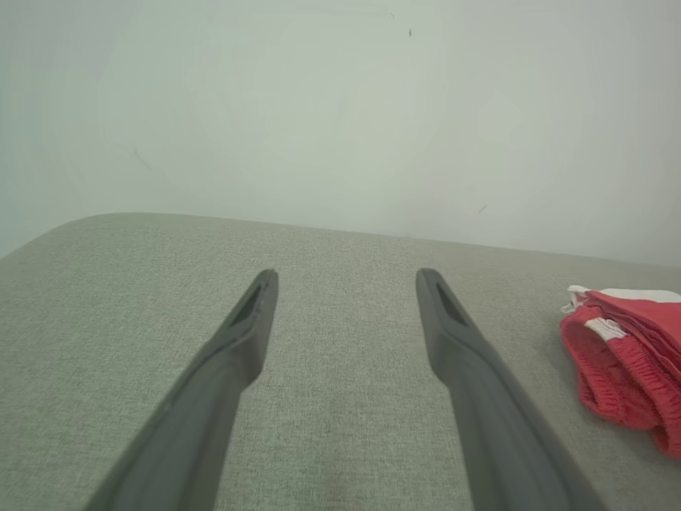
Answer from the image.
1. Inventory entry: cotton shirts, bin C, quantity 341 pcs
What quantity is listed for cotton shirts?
341 pcs
2. Of the garment near <662, 369> and the spot at pixel <266, 108>, which sits deeper in the scene?
the spot at pixel <266, 108>
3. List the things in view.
Gripper fingers, folded fabric item, grey surface, pale wall
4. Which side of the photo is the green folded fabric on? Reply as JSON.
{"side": "right", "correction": "the folded fabric is red, not green"}
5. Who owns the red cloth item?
Can't tell from the photo.
